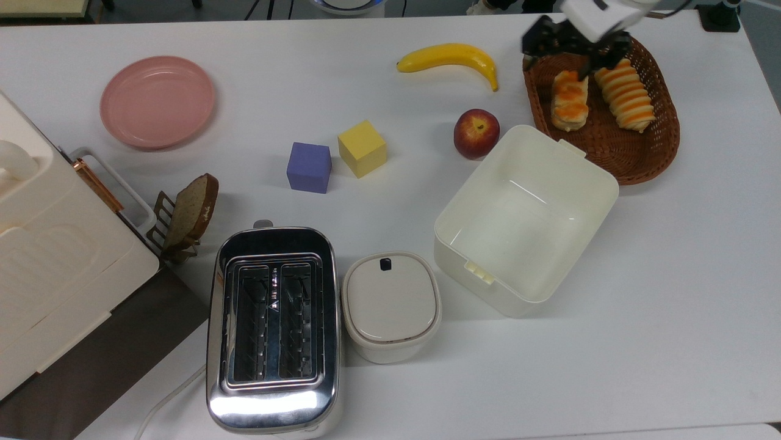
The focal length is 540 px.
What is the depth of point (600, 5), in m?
0.658
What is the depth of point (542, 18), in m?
0.767
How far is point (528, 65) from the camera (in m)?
0.843
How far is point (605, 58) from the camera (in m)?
0.828
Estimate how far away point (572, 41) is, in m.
0.775
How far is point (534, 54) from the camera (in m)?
0.811
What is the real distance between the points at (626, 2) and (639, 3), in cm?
1.5
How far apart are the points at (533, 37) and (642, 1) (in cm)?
16.0
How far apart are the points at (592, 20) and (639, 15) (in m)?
0.074
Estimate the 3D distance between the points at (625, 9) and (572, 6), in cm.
6.2
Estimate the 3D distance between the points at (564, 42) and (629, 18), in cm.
12.1
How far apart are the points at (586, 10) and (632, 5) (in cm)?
5.5
